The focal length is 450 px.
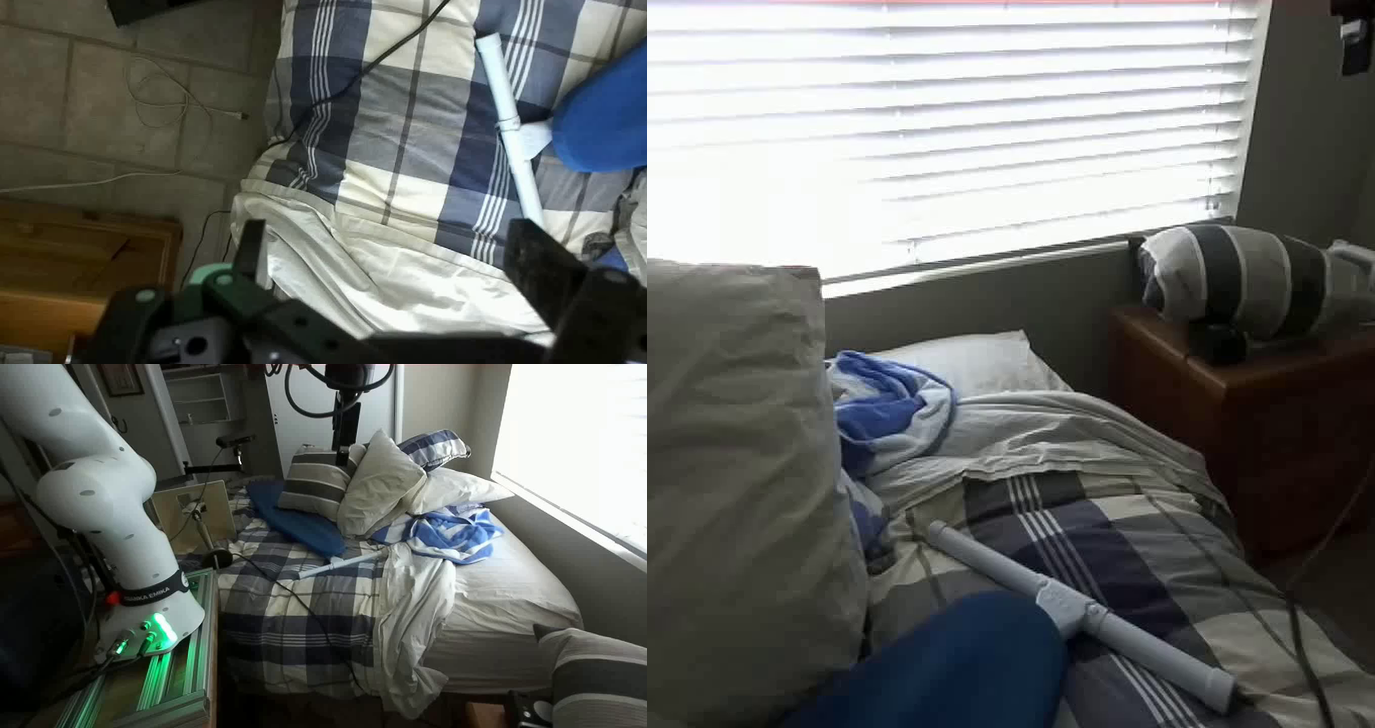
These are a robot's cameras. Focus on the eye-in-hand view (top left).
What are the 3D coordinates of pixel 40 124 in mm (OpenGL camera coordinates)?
(-764, 154, -1170)

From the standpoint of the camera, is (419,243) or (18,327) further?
(18,327)

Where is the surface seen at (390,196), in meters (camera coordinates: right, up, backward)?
(0.098, -0.022, -0.661)

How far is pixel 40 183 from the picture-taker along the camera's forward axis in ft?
3.908

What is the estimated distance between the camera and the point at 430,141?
25.60 inches

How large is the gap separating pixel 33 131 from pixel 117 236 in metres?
0.405

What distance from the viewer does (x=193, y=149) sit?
4.112 ft

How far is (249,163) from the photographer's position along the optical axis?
1.290m

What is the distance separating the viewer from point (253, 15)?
48.11 inches

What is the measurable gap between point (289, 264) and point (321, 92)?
0.911 feet

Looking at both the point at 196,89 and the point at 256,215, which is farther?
the point at 196,89

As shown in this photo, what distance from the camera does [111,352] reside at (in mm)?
87

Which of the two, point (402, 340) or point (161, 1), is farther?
point (161, 1)

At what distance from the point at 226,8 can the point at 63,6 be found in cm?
42.1

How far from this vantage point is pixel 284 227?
27.29 inches

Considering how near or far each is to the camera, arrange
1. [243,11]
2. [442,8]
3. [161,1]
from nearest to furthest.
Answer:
[442,8]
[161,1]
[243,11]

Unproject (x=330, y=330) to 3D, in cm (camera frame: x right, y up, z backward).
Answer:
(0.1, -3.0, -8.9)

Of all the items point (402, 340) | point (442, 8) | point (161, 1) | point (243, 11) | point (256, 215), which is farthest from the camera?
point (243, 11)

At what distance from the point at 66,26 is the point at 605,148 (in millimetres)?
1239

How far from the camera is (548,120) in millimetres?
676

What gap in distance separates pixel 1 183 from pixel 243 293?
1369 mm

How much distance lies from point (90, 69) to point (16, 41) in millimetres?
191

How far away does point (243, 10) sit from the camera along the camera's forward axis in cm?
121.5
